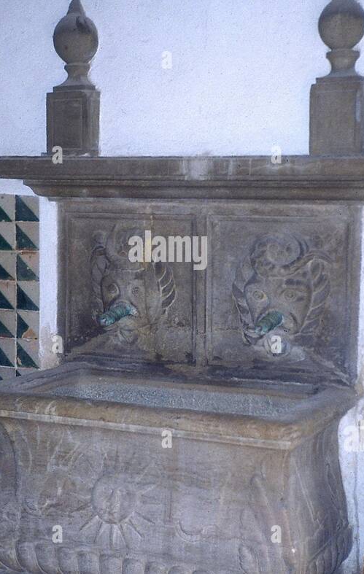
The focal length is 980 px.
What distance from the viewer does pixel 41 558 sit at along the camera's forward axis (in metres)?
3.02

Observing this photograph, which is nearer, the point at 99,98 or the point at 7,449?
the point at 7,449

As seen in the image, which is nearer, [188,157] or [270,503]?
[270,503]

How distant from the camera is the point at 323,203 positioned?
323cm

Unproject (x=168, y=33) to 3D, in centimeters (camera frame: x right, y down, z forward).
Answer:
(-5, -90, 350)

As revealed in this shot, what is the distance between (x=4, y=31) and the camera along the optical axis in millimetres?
3759

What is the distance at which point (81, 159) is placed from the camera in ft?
11.2

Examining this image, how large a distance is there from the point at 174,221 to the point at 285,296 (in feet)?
1.58

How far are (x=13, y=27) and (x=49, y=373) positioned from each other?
1.34 meters

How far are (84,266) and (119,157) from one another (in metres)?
0.46

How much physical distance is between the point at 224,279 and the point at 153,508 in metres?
0.90

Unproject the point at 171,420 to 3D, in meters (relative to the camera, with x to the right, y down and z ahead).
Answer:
(-0.03, 0.38, 2.76)

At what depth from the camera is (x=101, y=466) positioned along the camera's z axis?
294cm

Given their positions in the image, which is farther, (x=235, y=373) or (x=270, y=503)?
(x=235, y=373)

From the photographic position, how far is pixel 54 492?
3.00 meters

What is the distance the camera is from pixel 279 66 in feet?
11.0

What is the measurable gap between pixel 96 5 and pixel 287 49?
757 mm

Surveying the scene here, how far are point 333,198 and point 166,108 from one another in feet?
2.41

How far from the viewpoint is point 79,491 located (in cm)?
296

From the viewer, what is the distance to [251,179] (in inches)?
126

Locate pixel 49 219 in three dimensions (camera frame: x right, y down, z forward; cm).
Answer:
(-50, -25, 370)
